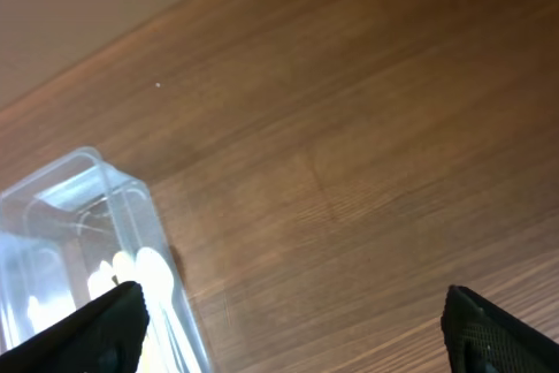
- In a straight line, how far is the white spoon @ [152, 267] from the fingertips in cm? Round it.
- 38 centimeters
